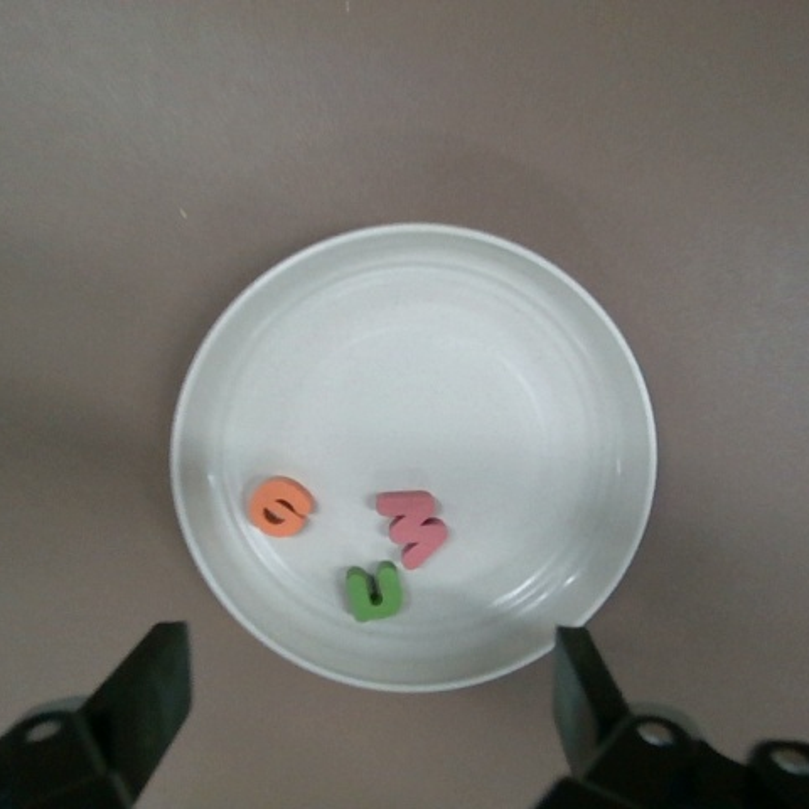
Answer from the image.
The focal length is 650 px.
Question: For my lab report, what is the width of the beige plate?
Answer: 7.8 in

